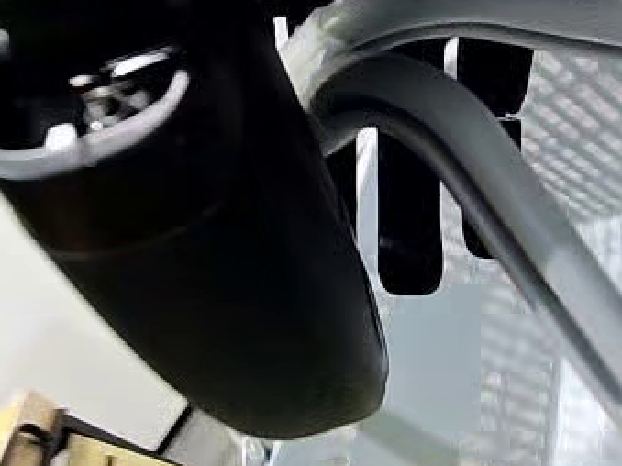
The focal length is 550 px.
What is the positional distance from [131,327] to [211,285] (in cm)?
1.3

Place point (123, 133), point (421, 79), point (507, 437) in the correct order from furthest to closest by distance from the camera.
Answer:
point (507, 437) > point (421, 79) > point (123, 133)

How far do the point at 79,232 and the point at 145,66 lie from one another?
0.73 inches

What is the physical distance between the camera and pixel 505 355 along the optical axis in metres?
0.36

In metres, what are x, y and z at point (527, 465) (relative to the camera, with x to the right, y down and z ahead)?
(0.137, 0.146, 0.352)

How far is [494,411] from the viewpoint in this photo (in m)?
0.32

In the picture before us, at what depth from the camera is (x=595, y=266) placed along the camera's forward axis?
87mm

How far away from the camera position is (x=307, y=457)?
27.5 centimetres

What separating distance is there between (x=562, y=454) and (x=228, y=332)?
1.177 feet

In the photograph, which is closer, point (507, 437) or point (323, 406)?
point (323, 406)

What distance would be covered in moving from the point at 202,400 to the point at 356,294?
0.03 m

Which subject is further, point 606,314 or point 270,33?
point 606,314

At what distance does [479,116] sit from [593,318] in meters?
0.04

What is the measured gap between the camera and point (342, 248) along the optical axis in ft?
0.24

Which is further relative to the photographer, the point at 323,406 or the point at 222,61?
the point at 323,406

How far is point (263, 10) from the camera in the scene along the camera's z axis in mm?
66

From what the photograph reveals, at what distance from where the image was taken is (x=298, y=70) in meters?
0.08

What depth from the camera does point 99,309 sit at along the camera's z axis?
0.228ft

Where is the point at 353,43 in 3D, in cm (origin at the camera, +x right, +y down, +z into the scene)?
(0.6, -2.9, 8.0)

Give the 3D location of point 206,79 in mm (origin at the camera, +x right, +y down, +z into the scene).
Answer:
(-10, -15, 55)

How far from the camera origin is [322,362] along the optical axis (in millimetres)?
78

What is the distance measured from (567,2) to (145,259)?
0.245 ft

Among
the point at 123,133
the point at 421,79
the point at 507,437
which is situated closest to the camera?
the point at 123,133
